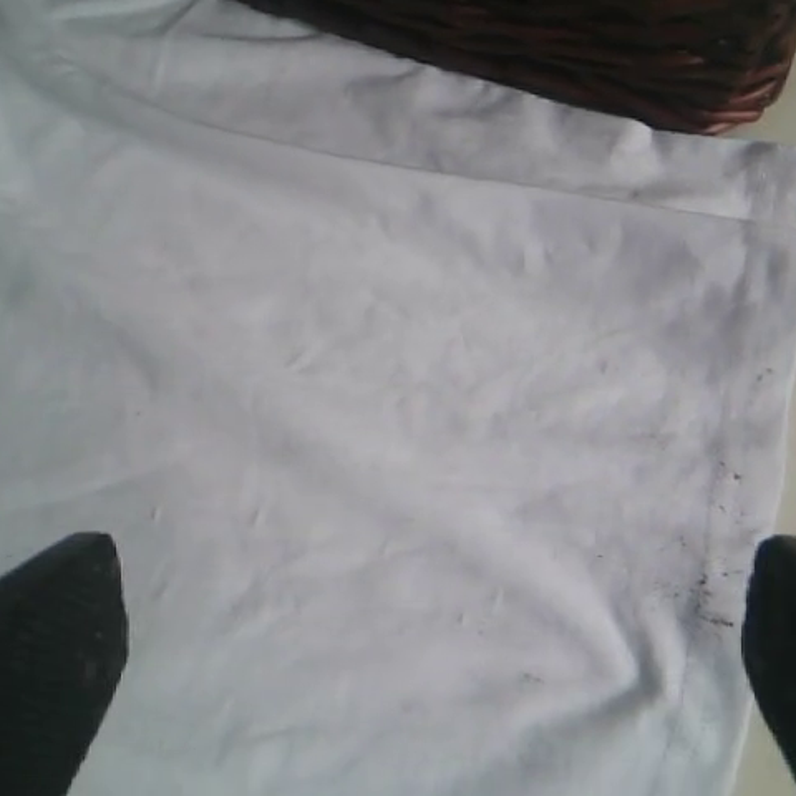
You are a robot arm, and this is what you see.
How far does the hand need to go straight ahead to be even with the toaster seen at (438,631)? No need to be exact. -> not in the image
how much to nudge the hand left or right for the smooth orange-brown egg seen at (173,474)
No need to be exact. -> not in frame
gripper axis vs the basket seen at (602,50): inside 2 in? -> no
